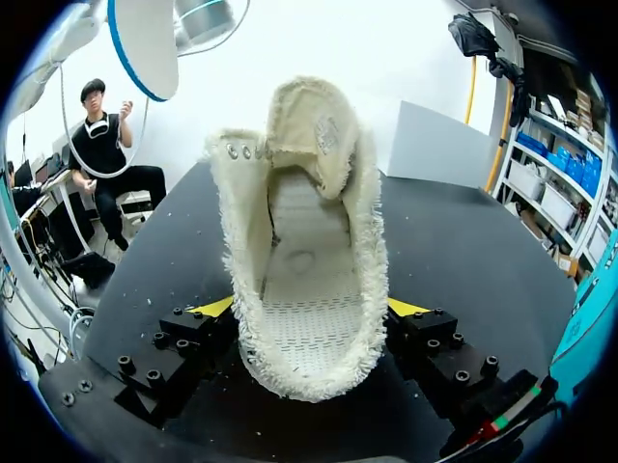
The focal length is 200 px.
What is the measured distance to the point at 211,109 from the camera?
1154 millimetres

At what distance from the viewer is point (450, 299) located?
0.133 metres

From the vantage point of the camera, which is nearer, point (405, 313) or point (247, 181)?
point (405, 313)

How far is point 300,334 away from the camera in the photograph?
0.090 meters

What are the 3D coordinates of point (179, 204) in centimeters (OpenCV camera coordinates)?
(-16.6, -3.0, 21.9)

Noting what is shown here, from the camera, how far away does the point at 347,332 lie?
91mm

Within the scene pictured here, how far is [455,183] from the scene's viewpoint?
14.28 inches

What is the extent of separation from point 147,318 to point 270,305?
0.095m

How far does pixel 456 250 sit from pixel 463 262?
20 mm

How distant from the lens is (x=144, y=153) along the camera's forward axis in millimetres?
1210

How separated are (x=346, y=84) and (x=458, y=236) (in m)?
1.404

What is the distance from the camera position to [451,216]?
9.65 inches

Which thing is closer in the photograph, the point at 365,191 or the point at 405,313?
the point at 405,313

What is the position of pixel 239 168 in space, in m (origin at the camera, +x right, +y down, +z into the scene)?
(-0.044, -0.038, 0.118)

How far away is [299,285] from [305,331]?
32mm

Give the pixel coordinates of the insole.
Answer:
(145, 43)

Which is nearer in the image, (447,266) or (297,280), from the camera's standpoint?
(297,280)

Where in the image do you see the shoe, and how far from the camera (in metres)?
(310,281), 0.121 metres

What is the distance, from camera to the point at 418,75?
106.4cm
